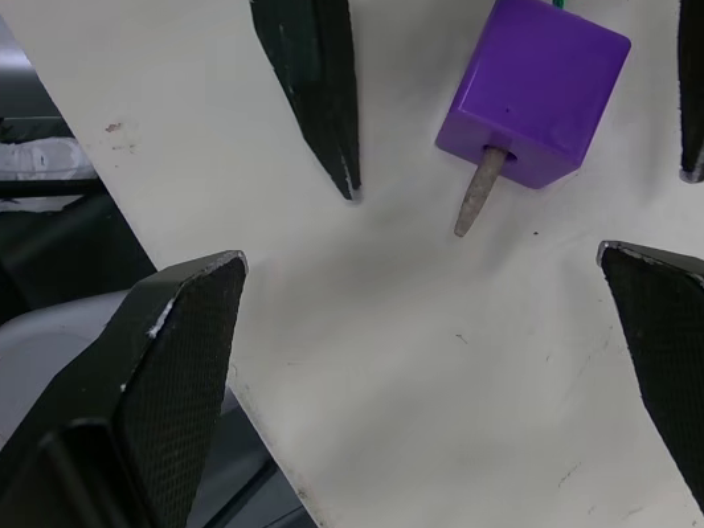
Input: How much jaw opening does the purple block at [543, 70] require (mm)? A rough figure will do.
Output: 29
